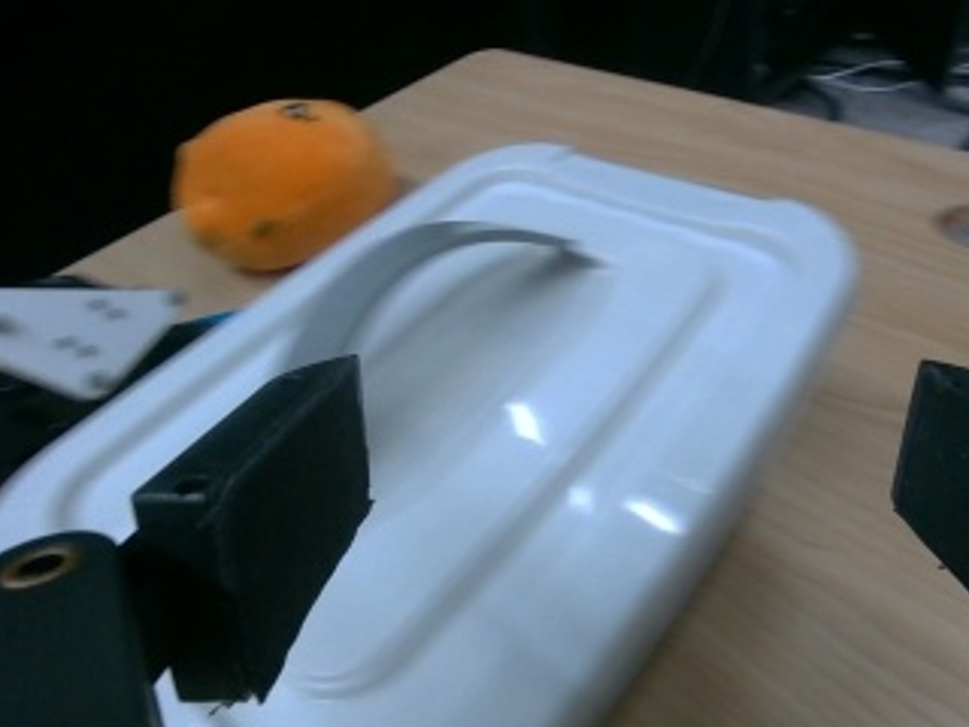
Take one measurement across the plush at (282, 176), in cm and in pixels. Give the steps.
True span ~ 13.8 cm
Edge pixels: (191, 232), (367, 126)
Span in pixels = sqrt((367 - 191)**2 + (232 - 126)**2) = 205 px
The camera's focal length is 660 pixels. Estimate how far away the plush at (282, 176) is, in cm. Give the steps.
Distance = focal length * true span / span in pixels = 660 * 13.8 / 205 = 44.4 cm
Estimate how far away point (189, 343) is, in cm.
33.1
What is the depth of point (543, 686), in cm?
13.7
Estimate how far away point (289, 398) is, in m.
0.079
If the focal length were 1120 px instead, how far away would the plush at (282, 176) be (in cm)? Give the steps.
Distance = focal length * true span / span in pixels = 1120 * 13.8 / 205 = 75.4 cm
